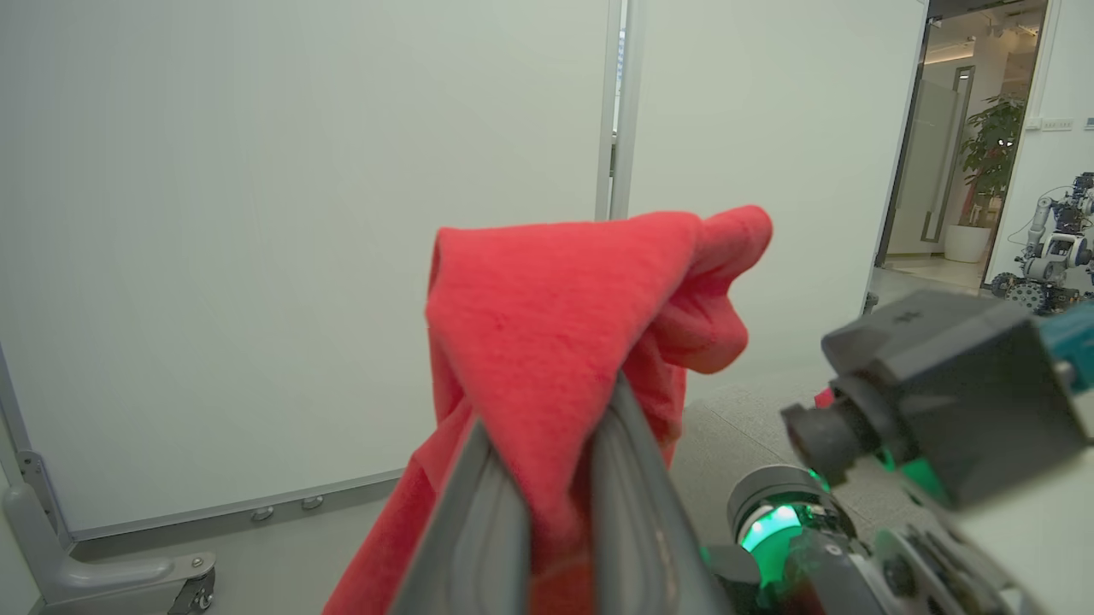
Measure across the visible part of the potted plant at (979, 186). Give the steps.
Actual size ≈ 154.7 cm
Opposite edges: (963, 261), (1000, 94)
Size in pixels = √((1000 - 963)² + (261 - 94)²) = 171 px
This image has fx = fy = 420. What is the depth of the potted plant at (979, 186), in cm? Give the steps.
Depth = focal length × actual size / size in pixels = 420 × 154.7 / 171 = 380.0 cm
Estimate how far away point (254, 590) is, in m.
0.65
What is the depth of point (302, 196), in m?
0.65
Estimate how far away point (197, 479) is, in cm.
68.5
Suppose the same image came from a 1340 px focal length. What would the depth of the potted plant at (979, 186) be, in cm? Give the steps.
Depth = focal length × actual size / size in pixels = 1340 × 154.7 / 171 = 1212.3 cm
